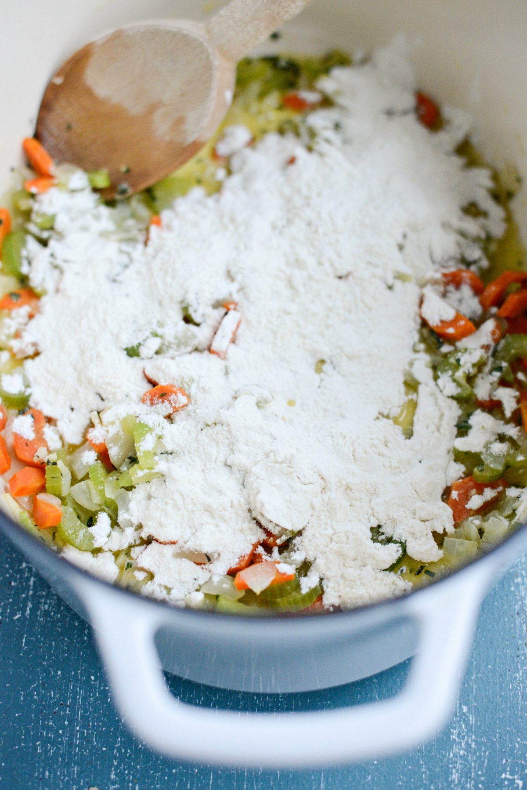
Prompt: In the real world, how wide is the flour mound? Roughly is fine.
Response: 17 cm

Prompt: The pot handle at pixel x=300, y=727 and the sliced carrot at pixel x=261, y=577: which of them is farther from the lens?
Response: The sliced carrot

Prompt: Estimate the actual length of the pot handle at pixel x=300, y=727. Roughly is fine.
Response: 10 cm

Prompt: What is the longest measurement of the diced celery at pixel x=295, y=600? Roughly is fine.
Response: 2 cm

